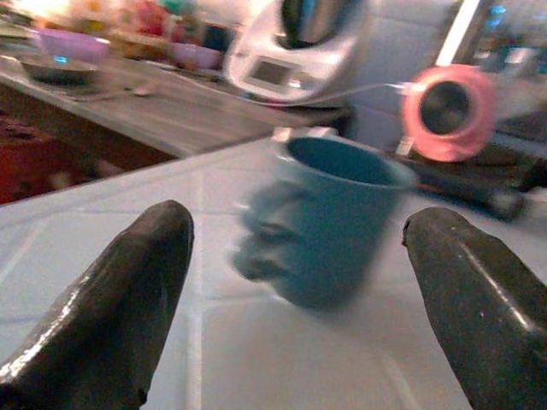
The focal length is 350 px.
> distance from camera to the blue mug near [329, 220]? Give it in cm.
approximately 17.3 cm
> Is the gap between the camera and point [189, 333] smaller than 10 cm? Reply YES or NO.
NO
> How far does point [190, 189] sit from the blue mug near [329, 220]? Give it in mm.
approximately 195 mm
